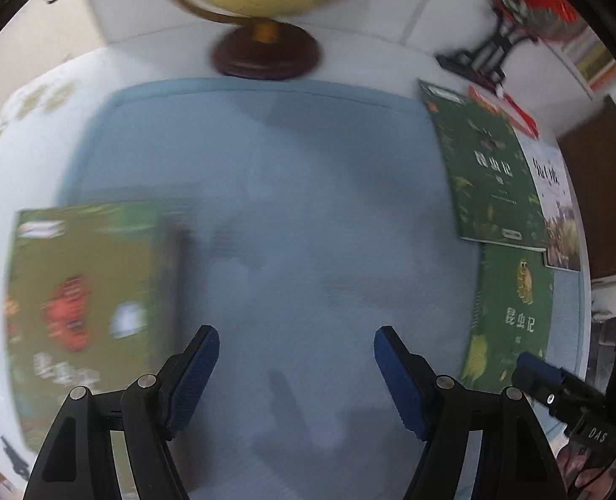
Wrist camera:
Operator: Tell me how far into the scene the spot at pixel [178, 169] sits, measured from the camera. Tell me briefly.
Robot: The spot at pixel [178, 169] is at a depth of 18.8 centimeters.
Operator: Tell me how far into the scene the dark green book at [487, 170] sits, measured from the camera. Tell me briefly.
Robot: The dark green book at [487, 170] is at a depth of 24.1 centimeters.
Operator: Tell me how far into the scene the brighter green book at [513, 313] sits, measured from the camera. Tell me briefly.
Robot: The brighter green book at [513, 313] is at a depth of 20.9 centimeters.
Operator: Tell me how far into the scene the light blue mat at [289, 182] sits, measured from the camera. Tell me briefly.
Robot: The light blue mat at [289, 182] is at a depth of 20.1 centimeters.
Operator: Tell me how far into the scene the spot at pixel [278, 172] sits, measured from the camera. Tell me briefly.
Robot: The spot at pixel [278, 172] is at a depth of 20.2 centimeters.
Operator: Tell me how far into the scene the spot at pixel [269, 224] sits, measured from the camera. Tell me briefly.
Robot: The spot at pixel [269, 224] is at a depth of 19.0 centimeters.
